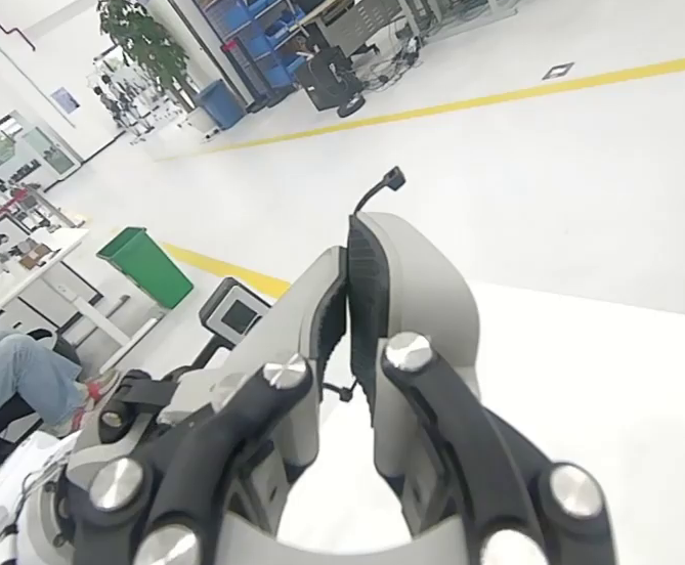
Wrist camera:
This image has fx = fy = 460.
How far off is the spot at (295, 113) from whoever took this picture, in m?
4.34 m, roughly.
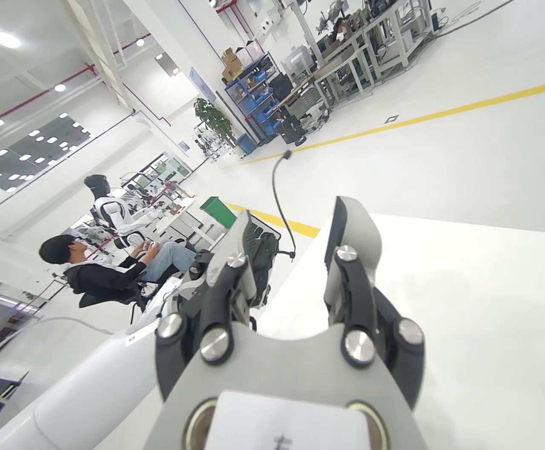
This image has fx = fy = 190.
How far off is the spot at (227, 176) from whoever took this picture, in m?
5.06 m, roughly.
